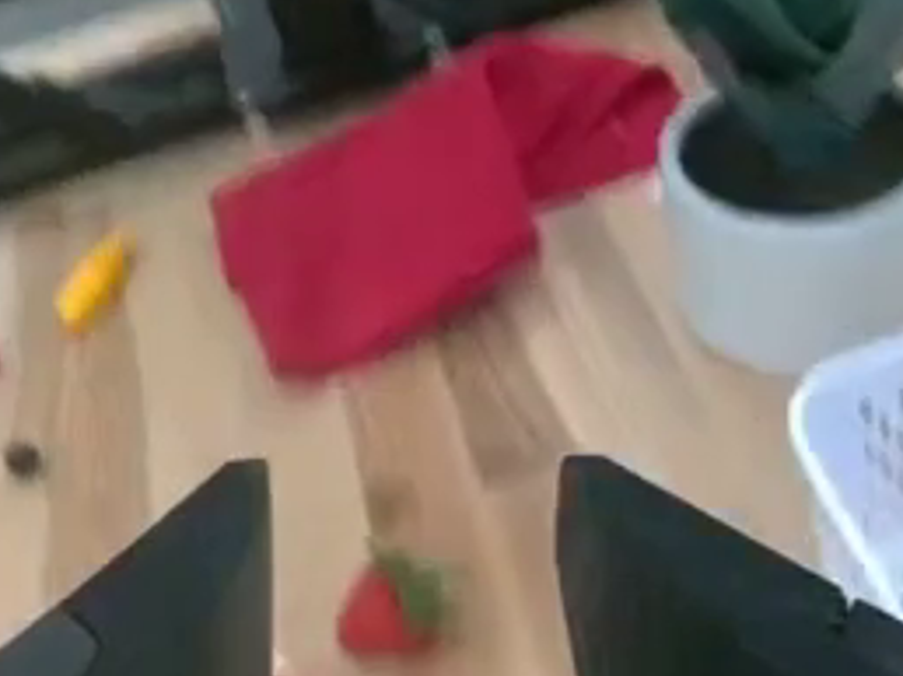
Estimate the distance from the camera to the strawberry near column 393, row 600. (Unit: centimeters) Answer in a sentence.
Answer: From the viewpoint of this photo, the strawberry near column 393, row 600 is 37.9 cm away.
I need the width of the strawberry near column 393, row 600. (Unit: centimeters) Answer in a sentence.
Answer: A gripper closing on the strawberry near column 393, row 600 needs an opening of about 3.2 cm.
